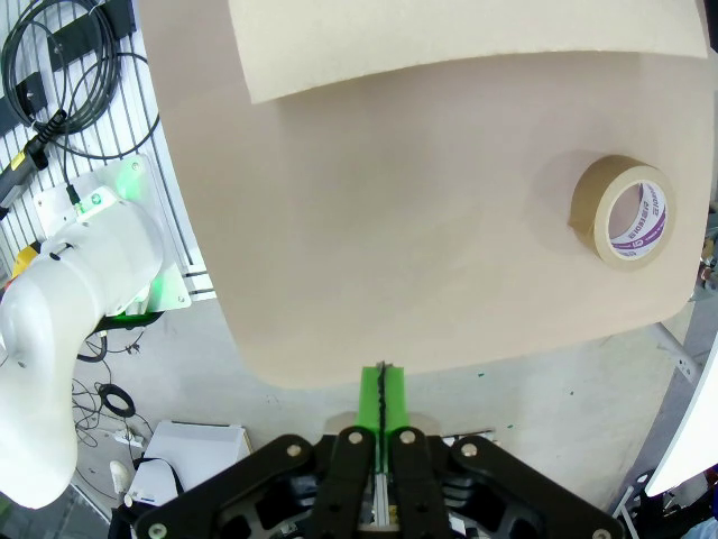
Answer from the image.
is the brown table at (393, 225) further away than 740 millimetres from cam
no
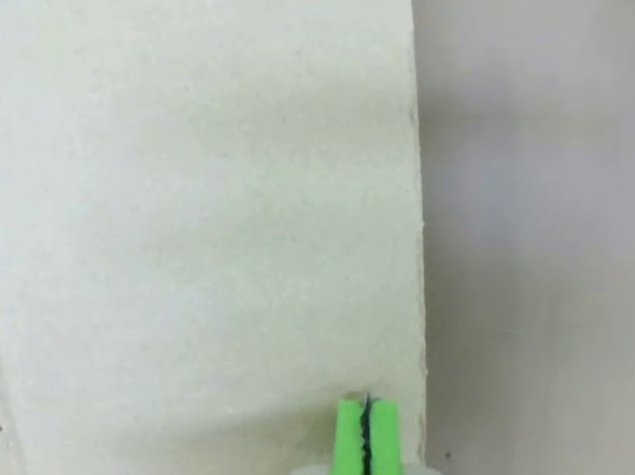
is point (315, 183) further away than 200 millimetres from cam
no
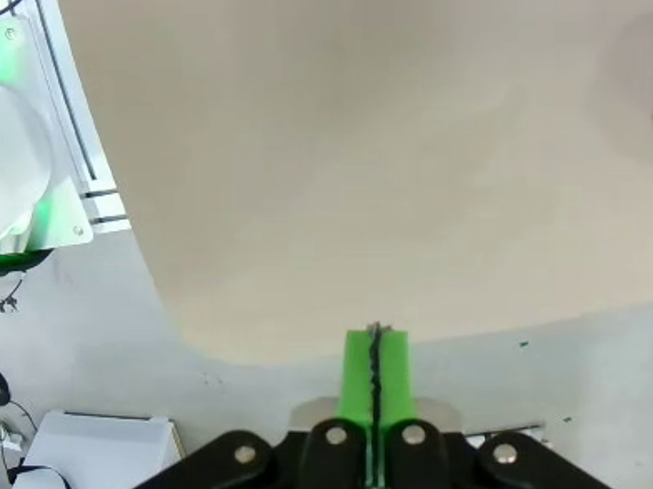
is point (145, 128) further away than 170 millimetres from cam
yes
